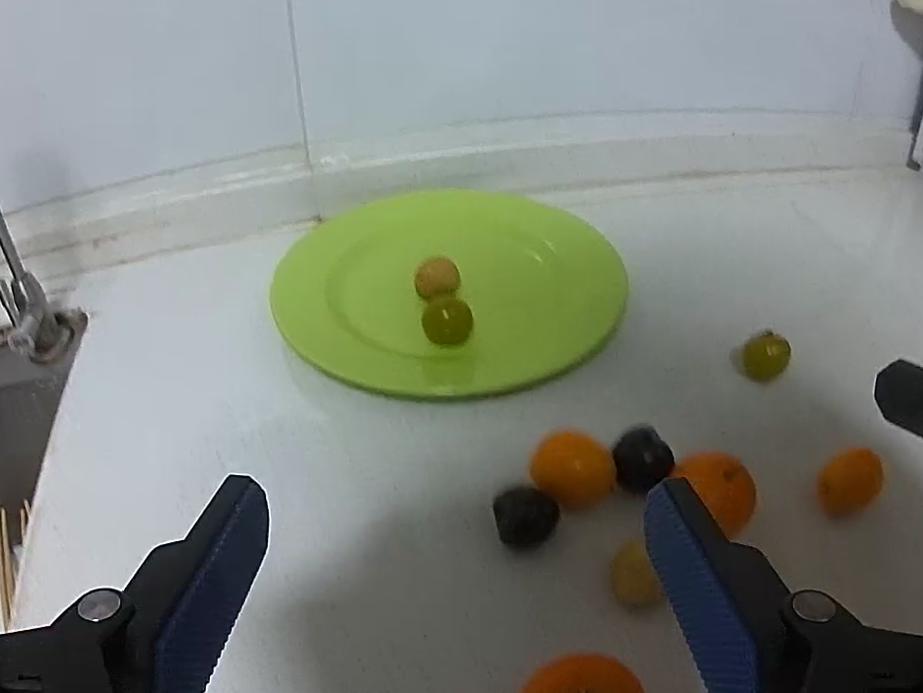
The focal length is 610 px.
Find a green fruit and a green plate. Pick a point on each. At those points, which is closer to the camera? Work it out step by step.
Green fruit: at (766, 353), depth ≈ 30.6 cm
Green plate: at (542, 277), depth ≈ 39.0 cm
Comparison: 30.6 < 39.0
Closer: green fruit
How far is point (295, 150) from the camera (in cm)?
44.5
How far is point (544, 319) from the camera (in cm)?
35.5
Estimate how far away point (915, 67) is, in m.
0.537
